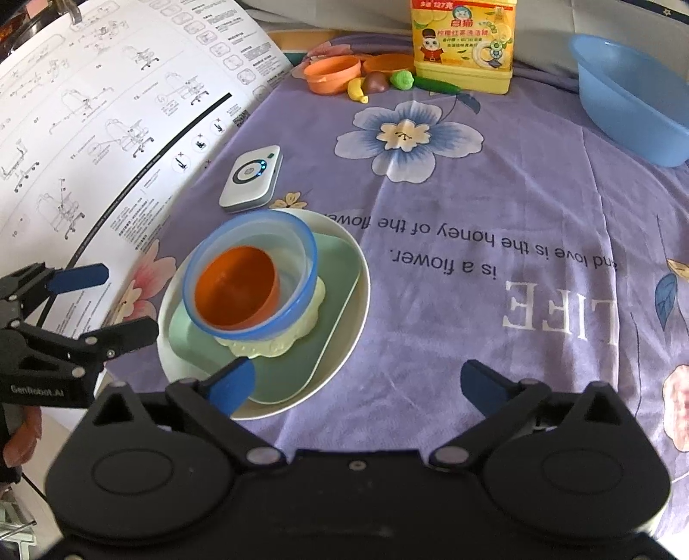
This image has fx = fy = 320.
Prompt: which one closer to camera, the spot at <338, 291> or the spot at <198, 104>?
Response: spot at <338, 291>

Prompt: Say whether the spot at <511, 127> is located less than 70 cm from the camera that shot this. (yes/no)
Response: Yes

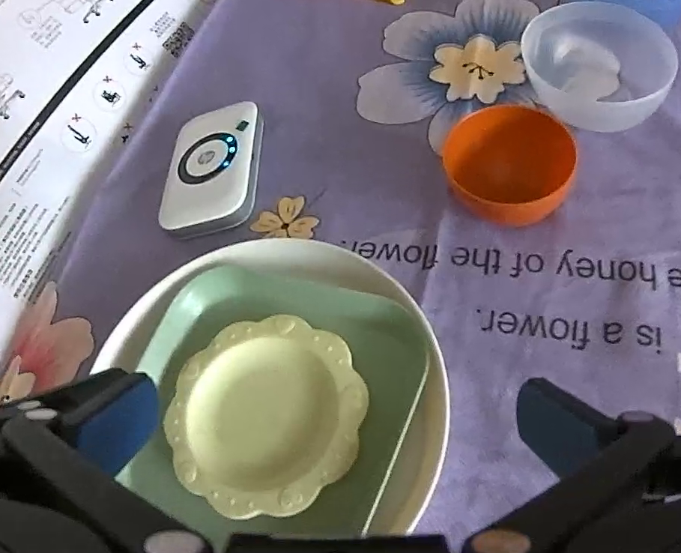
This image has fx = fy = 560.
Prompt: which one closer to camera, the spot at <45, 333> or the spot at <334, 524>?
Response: spot at <334, 524>

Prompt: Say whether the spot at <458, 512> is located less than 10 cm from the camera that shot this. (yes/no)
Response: No

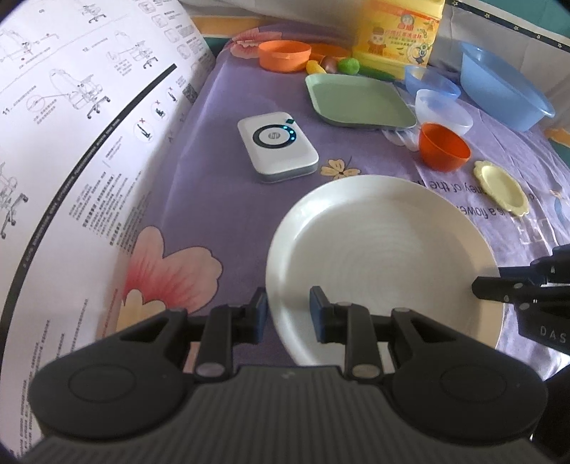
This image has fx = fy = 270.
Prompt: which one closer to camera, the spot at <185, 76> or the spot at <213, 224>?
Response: spot at <213, 224>

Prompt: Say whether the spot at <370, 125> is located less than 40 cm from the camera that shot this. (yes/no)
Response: Yes

